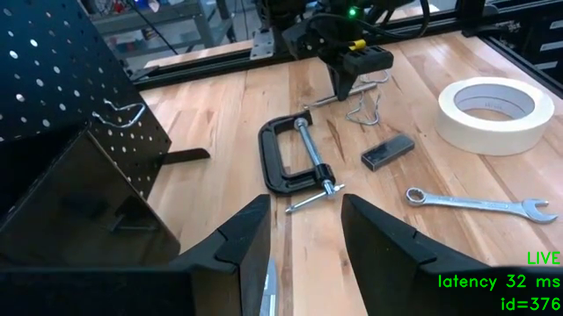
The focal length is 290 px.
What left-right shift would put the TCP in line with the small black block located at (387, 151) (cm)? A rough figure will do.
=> 12 centimeters right
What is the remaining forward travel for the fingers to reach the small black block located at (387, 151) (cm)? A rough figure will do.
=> 24 centimeters
